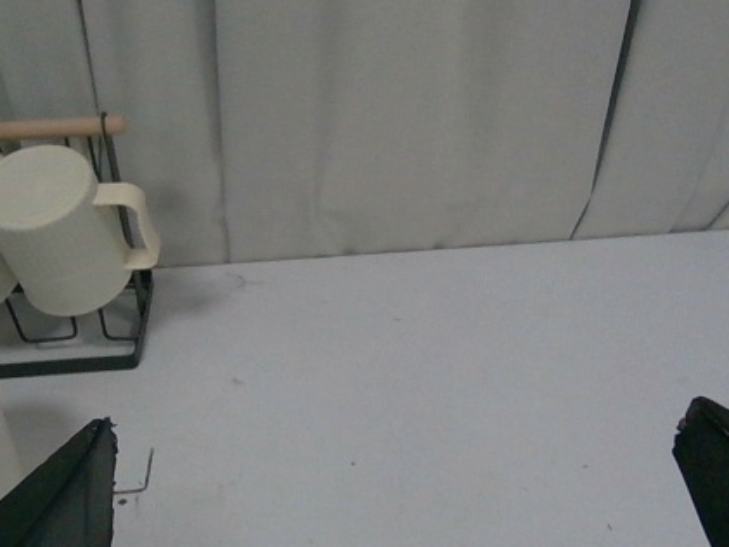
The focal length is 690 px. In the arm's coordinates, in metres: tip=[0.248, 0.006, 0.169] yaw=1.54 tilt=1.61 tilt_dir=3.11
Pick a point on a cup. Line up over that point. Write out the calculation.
Cup: pixel (44, 206)
Where the gripper would land: below the picture
Error right in the picture ~ -0.180 m
Error up in the picture ~ 0.318 m
Picture right, in the arm's axes = (cos(yaw), sin(yaw)) = (cos(1.54), sin(1.54)) = (0.031, 1.000)
Picture up, in the arm's axes = (-sin(yaw), cos(yaw)) = (-1.000, 0.031)
Move = error right * picture right + error up * picture up = -0.180 * (0.031, 1.000) + 0.318 * (-1.000, 0.031) = (-0.324, -0.170) m
Target = tip + move = (0.248, 0.006) + (-0.324, -0.170) = (-0.076, -0.164) m
Length of the move = sqrt((-0.324)**2 + (-0.170)**2) = 0.366 m
Lined up before the move (within 0.02 m)? 0.366 >= 0.02, so no
